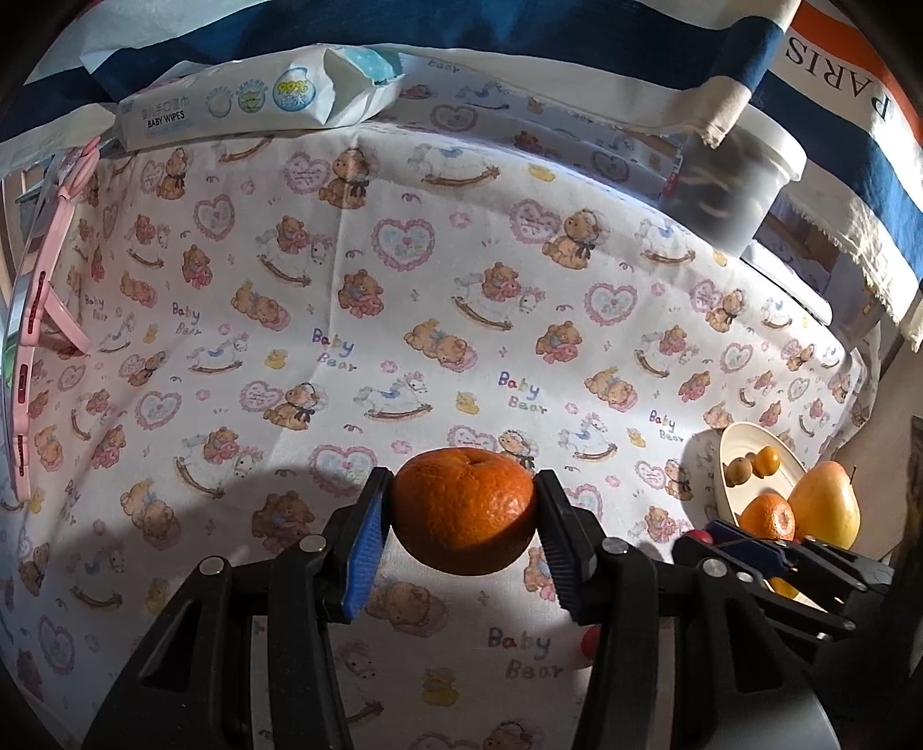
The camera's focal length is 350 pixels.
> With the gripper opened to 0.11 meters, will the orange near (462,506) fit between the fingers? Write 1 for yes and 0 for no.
1
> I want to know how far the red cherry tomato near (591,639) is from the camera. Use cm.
12.2 centimeters.
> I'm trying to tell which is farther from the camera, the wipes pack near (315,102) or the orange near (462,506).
The wipes pack.
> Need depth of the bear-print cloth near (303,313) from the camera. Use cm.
22.0 centimeters.
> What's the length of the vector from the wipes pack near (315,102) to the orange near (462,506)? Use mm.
199 millimeters.
